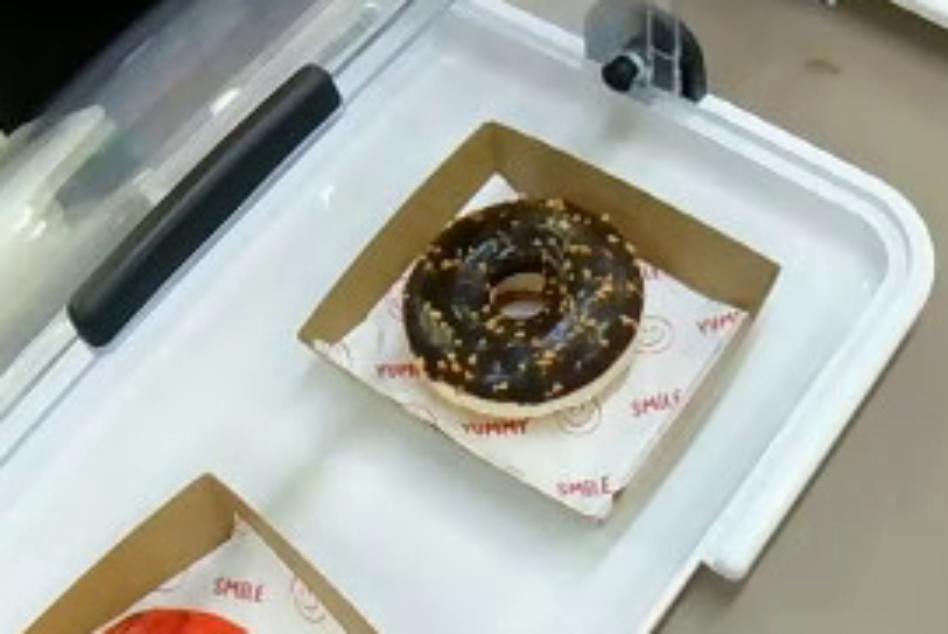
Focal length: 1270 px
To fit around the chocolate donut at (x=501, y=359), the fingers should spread 91 mm.
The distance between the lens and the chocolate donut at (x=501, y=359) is 474 mm.
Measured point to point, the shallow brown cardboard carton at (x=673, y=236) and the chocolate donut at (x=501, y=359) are 90 mm apart.
